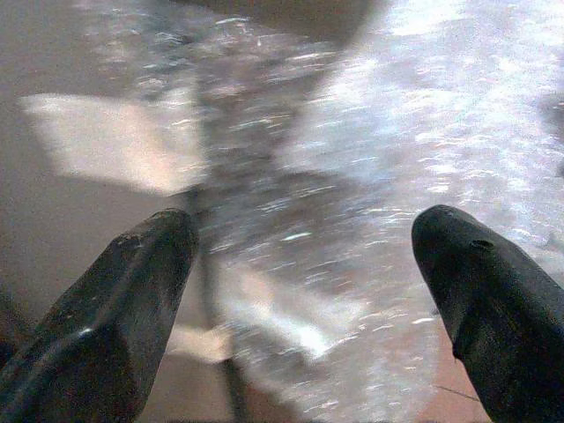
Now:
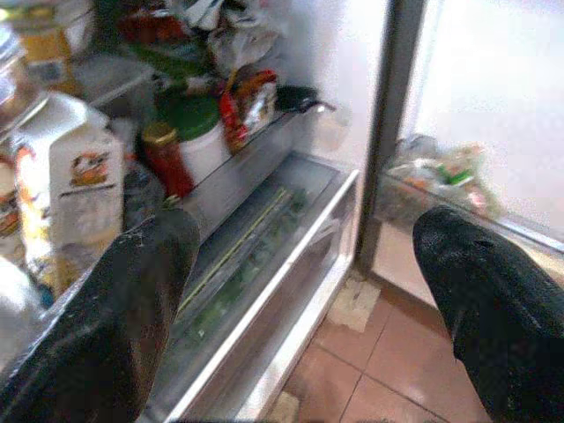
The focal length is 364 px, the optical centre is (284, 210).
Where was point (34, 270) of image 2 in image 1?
hidden
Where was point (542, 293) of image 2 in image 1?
on the gripper
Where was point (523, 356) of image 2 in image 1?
on the gripper
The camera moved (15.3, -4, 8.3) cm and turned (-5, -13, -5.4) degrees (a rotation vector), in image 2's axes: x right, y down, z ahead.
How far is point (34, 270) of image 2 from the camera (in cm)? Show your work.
In image 1: hidden, so can't triangulate
Estimated depth ~ 36.1 cm
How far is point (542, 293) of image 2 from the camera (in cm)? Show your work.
In image 1: it moves with the camera, so can't triangulate
Estimated depth ~ 6.1 cm
